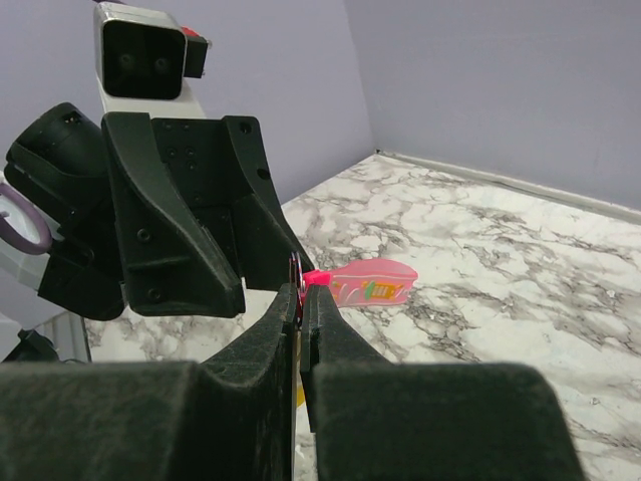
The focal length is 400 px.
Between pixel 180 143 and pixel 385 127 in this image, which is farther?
pixel 385 127

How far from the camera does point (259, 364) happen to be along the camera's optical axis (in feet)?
0.25

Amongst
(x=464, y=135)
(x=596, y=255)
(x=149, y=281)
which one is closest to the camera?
(x=149, y=281)

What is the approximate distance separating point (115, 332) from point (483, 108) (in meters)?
0.73

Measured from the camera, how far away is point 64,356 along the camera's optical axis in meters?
0.63

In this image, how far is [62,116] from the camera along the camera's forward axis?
0.24 m

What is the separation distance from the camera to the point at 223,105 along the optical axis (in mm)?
765

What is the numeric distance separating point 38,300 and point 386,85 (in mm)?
809

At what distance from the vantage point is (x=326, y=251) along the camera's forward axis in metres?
0.67

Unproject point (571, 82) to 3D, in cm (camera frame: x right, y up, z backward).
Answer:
(35.6, 22.4, -55.4)

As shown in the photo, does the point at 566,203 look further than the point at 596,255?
Yes

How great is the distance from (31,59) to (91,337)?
438 mm

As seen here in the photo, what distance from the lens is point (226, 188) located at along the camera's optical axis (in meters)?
0.22

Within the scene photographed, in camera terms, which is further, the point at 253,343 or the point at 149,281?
the point at 149,281

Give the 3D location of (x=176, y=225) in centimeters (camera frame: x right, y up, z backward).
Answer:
(-6.1, 0.6, -16.8)

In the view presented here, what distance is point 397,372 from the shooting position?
34 mm

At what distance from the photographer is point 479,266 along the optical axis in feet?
1.79

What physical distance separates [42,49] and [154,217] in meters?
0.59

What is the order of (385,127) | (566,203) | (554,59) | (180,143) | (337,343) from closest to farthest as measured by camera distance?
(337,343)
(180,143)
(554,59)
(566,203)
(385,127)

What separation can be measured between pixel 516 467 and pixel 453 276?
0.54 m

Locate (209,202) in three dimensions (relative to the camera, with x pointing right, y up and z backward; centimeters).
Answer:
(-6.2, 2.1, -22.1)

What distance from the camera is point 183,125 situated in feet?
0.71

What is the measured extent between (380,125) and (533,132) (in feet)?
1.26
